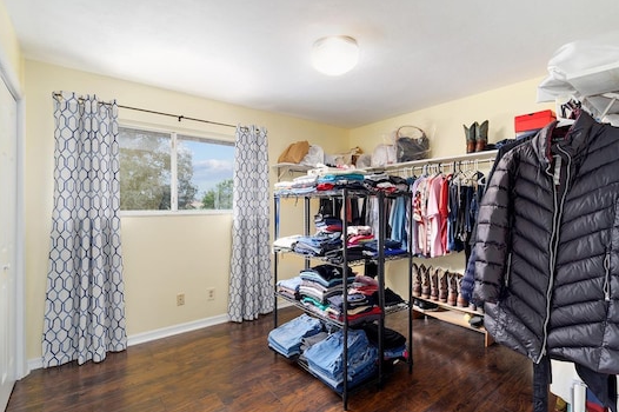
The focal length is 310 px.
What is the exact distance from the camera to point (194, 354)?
2719 millimetres

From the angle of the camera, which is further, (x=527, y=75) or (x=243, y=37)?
(x=527, y=75)

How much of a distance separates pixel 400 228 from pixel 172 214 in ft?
7.81

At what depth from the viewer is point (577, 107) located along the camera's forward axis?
1.46 m

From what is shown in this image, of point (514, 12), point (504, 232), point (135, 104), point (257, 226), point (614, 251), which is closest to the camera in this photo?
point (614, 251)

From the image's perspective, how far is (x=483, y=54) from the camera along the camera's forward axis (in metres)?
2.43

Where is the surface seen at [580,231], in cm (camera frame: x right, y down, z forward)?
(99, 9, 115)

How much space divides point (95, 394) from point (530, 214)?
283 centimetres

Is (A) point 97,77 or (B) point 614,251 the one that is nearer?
(B) point 614,251

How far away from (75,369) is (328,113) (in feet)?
11.6

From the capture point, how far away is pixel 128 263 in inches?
115

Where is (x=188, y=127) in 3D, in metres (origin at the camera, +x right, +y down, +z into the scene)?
(-1.26, -0.82, 3.28)

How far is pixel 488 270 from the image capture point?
1.33m

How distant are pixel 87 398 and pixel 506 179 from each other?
9.32 feet

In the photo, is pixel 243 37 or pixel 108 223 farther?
pixel 108 223

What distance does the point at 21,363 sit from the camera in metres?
2.32

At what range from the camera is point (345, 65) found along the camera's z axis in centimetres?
220

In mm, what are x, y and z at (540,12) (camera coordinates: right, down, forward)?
(1386, -1160, 1898)

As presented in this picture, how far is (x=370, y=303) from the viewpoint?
7.43 ft

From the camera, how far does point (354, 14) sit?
76.1 inches

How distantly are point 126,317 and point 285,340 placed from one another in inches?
60.1

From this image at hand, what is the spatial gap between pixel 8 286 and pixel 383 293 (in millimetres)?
2553

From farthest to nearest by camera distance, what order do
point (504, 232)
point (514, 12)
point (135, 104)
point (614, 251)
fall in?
point (135, 104) → point (514, 12) → point (504, 232) → point (614, 251)
